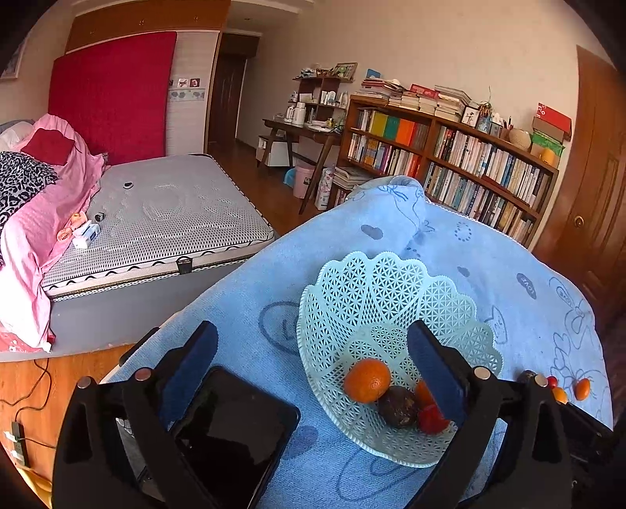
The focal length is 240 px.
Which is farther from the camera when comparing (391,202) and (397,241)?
(391,202)

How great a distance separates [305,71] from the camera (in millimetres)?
2205

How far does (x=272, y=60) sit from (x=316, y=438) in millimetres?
4616

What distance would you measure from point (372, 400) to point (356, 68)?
257.1cm

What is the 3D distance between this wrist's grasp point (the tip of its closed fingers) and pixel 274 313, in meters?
0.074

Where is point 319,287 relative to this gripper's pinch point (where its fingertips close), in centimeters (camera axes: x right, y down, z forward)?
(0.7, -0.8, 7.7)

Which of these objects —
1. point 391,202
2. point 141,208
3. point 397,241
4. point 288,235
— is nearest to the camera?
point 288,235

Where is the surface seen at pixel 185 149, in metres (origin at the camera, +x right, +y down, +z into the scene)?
(-1.755, -1.502, 2.815)

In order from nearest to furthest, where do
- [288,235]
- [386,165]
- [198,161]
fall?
[288,235] → [386,165] → [198,161]

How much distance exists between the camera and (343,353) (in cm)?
21.0

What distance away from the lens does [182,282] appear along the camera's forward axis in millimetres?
865

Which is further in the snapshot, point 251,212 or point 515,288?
point 251,212

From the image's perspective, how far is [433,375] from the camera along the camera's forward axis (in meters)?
0.080

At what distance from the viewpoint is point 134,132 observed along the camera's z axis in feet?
6.579

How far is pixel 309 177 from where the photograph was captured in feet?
7.746

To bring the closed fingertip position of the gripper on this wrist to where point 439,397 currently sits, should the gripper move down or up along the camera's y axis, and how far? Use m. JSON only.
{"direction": "down", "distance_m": 0.020}

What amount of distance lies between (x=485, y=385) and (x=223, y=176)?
1.795m

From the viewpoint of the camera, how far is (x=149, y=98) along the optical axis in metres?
1.905

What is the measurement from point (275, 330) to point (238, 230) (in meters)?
0.911

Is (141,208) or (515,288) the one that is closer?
(515,288)

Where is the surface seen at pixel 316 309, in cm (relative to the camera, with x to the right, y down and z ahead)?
(0.5, 4.4, 20.2)

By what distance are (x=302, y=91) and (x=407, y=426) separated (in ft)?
9.935

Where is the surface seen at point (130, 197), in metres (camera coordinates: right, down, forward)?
(-1.060, -0.349, 1.095)

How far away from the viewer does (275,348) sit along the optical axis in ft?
0.595

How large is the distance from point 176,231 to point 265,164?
2.261 metres

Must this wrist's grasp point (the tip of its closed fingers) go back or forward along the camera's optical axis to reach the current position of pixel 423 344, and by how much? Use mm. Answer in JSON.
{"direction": "back", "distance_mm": 38}

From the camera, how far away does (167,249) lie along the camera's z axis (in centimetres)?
82.7
